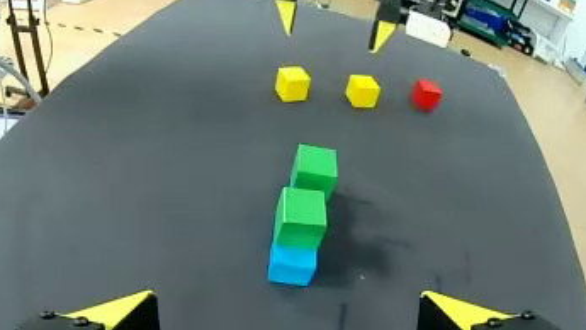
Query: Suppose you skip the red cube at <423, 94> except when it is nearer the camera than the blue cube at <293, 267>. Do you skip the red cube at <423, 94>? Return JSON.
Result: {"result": "yes"}
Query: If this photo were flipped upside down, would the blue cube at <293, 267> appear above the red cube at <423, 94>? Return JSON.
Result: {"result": "yes"}
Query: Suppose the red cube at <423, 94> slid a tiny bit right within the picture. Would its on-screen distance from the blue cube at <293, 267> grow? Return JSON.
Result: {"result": "yes"}
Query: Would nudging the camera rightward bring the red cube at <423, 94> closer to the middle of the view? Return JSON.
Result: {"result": "yes"}
